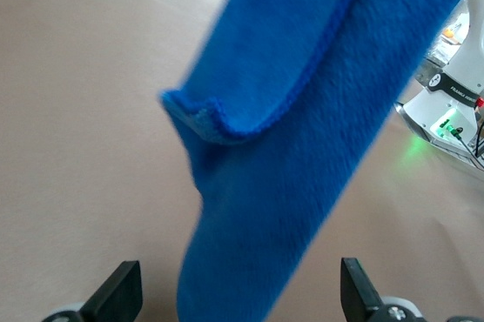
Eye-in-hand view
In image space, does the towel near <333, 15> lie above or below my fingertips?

Above

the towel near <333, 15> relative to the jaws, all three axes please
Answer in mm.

Right by 36mm, up by 110mm and back by 32mm

